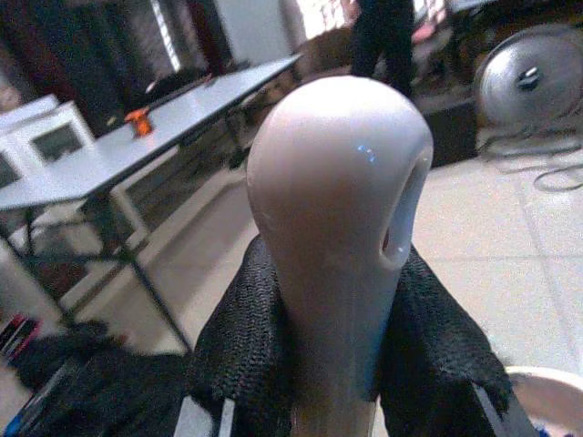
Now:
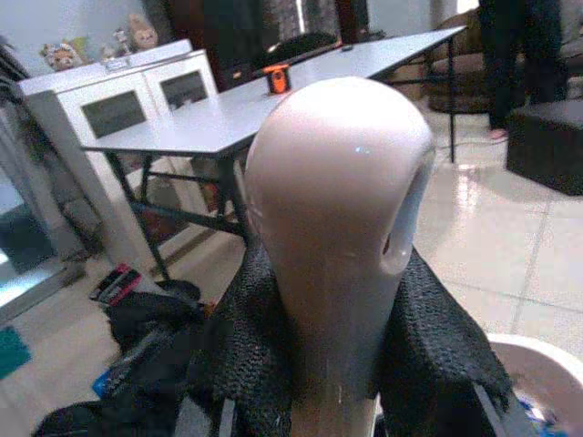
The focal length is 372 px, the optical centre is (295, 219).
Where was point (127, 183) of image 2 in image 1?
[13, 243]
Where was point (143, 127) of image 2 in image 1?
[19, 185]
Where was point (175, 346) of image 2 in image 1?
[86, 373]
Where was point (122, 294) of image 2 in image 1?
[24, 344]
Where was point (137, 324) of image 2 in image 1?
[46, 364]
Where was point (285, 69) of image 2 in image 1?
[147, 113]
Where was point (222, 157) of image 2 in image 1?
[94, 196]
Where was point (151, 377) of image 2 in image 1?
[67, 405]
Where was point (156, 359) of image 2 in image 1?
[69, 389]
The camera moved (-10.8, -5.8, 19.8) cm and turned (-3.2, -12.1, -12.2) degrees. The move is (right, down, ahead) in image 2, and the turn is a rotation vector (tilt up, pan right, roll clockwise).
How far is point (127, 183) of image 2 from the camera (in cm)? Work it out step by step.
Same point in image 1: (13, 243)
Lens distortion: small
Corrected for the turn = (13, 243) rotated by (3.2, 12.1, 12.2) degrees = (123, 175)
Shift in y = 175 − 183 = -8 px, too small to triangulate
Estimated depth ≈ 118.8 cm
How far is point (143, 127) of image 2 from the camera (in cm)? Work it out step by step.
Same point in image 1: (19, 185)
Lens distortion: small
Corrected for the turn = (19, 185) rotated by (3.2, 12.1, 12.2) degrees = (137, 125)
Shift in x = 137 − 143 = -6 px, too small to triangulate
Estimated depth ≈ 115.5 cm
